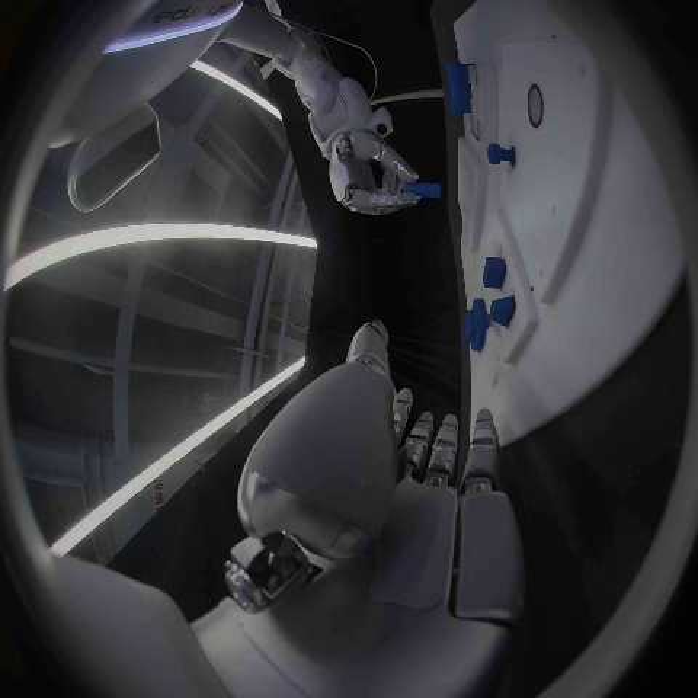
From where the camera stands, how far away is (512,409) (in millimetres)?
115

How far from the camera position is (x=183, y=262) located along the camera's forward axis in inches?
58.45

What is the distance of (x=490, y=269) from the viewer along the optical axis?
128 mm

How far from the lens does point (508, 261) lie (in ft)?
0.37

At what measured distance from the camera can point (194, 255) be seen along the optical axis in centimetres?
156.9

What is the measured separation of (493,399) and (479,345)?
0.06 meters

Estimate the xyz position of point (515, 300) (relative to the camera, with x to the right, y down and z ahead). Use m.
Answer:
(0.111, -0.027, 0.105)

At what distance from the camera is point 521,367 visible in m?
0.11

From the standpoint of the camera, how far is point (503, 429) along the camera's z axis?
0.416ft

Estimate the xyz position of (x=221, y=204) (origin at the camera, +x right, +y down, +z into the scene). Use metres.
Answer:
(-1.634, -1.460, 1.903)

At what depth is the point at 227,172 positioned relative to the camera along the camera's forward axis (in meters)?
1.85

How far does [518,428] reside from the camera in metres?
0.10

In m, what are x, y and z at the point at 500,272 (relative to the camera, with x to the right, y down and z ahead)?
(0.116, -0.048, 0.124)
